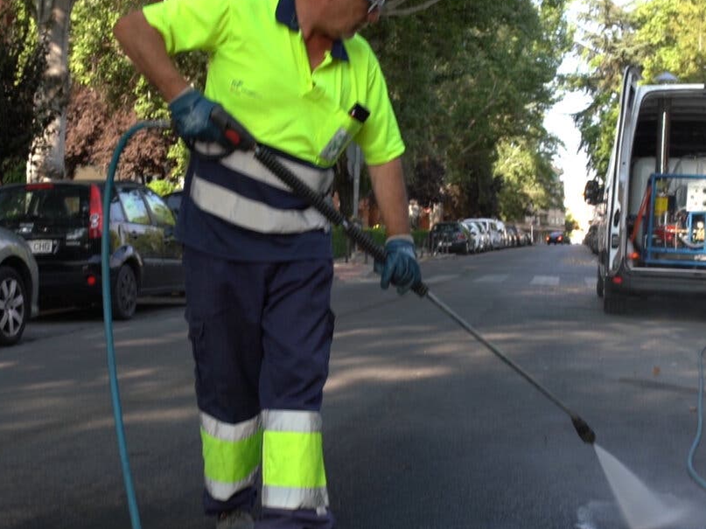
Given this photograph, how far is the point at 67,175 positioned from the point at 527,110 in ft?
68.5

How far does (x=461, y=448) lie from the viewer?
18.2ft

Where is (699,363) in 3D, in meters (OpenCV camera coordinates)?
(2.54, 0.73, 8.87)

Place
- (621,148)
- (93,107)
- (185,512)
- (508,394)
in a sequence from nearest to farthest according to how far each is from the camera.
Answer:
(185,512) < (508,394) < (621,148) < (93,107)

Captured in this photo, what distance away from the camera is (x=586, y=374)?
26.7 feet

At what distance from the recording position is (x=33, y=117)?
653 inches

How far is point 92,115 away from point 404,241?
32.0m

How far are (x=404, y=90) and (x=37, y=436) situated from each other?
24.2 meters

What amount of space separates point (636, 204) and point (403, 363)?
6912 mm

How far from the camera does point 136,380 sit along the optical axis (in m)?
7.65

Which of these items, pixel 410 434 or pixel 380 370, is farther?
pixel 380 370

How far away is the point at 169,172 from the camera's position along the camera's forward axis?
3710cm

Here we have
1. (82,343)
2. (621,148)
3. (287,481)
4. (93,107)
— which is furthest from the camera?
(93,107)

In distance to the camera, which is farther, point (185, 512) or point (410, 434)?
point (410, 434)

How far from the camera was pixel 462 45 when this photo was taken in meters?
31.1

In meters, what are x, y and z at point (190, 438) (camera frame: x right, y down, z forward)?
(-0.78, 0.83, 5.75)

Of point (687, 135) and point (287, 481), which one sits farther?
point (687, 135)

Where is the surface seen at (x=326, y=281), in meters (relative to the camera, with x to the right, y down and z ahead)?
(-0.08, 0.05, 3.60)

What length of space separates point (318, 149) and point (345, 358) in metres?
5.36

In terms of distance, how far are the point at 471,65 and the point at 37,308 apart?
28.1 meters

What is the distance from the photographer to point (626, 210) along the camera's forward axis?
1301 centimetres

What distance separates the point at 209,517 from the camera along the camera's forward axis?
421 centimetres

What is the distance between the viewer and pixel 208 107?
340 centimetres
